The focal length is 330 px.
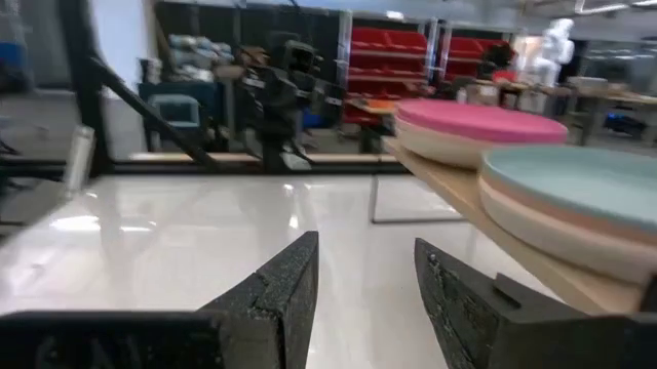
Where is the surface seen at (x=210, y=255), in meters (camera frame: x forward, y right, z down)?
(0.438, -0.156, 0.092)

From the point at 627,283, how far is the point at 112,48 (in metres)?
4.461

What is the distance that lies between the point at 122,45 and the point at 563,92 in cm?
444.8

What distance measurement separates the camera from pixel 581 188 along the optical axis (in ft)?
0.927

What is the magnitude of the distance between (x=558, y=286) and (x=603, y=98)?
156.68 inches

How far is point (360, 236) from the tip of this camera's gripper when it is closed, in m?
0.408

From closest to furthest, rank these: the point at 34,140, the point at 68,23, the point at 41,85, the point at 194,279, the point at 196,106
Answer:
the point at 194,279 → the point at 68,23 → the point at 196,106 → the point at 34,140 → the point at 41,85

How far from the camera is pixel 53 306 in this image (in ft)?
1.100

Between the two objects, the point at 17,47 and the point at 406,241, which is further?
the point at 17,47

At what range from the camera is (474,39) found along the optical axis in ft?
12.989

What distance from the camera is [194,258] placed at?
428mm

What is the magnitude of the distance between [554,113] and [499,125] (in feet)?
11.775

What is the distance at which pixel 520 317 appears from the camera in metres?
0.056

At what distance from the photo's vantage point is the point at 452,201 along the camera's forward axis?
0.987 ft

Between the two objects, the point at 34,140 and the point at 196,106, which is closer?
the point at 196,106

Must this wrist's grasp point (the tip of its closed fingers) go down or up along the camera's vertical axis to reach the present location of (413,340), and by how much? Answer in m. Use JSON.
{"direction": "down", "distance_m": 0.134}

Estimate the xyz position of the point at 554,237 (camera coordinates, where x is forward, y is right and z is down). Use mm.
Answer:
(199, 136, 31)

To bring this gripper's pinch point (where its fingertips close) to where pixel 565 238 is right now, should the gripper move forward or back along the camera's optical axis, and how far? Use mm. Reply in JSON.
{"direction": "forward", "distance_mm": 84}

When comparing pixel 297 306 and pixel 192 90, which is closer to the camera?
pixel 297 306

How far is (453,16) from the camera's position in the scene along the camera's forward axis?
428.9cm

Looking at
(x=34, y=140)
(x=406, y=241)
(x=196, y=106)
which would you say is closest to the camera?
(x=406, y=241)

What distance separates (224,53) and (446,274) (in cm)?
312.9

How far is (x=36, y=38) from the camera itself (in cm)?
377.7

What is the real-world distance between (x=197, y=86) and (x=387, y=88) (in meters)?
2.186

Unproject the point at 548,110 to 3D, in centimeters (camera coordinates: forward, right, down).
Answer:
(315.6, 209.6, -72.9)

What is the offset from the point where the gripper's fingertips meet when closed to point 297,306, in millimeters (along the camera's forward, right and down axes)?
(-36, -18, 8)

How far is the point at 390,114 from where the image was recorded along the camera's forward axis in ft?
9.631
